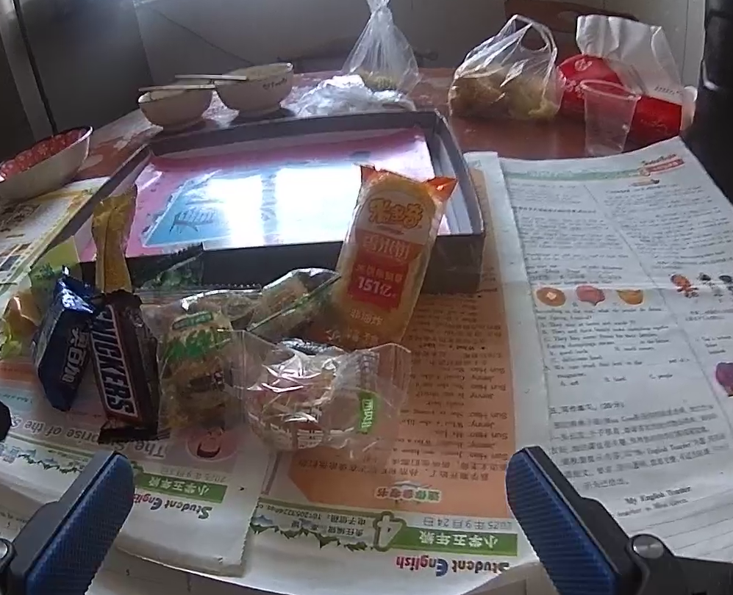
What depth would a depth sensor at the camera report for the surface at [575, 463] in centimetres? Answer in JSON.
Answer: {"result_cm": 17.2}
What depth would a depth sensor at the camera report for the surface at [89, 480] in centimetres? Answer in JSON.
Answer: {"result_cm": 8.1}
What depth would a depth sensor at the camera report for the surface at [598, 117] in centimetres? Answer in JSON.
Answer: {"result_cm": 40.1}
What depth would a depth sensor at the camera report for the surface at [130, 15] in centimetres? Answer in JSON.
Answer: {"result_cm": 108.5}
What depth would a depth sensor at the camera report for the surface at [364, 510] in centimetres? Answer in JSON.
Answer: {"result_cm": 16.2}
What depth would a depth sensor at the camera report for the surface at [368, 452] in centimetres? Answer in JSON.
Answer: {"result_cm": 18.4}
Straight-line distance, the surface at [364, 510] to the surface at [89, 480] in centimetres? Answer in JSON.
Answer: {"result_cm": 11.1}
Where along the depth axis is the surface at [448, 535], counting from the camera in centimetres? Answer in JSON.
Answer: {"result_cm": 15.1}
